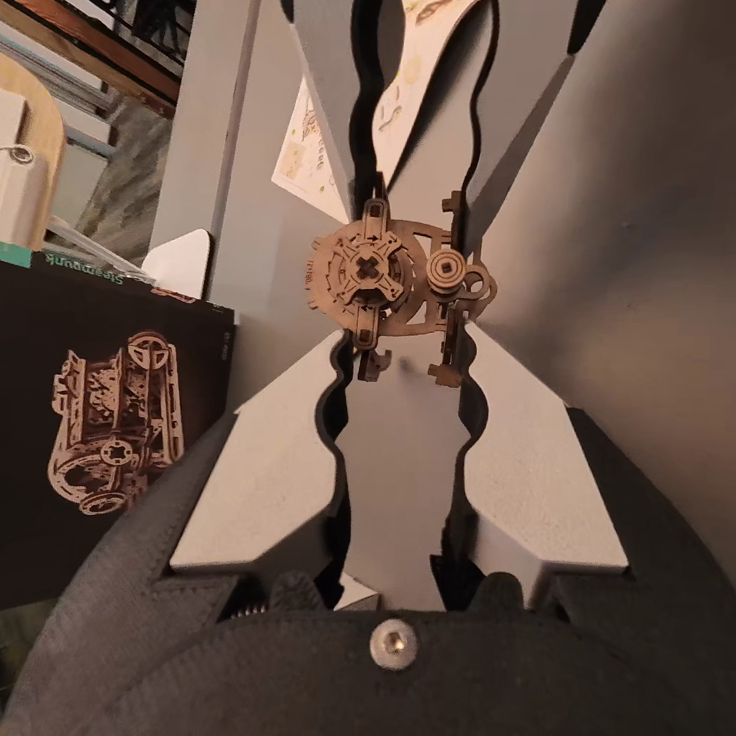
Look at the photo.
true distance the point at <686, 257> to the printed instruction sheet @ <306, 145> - 27.7 centimeters
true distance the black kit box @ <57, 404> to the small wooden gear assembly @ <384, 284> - 23.2 centimeters
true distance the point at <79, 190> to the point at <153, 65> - 231.4 centimeters
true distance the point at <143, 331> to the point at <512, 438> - 28.3 centimeters
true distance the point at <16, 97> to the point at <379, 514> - 37.5 centimeters
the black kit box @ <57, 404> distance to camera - 26.0 centimeters
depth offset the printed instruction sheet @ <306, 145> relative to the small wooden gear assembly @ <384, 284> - 18.4 centimeters
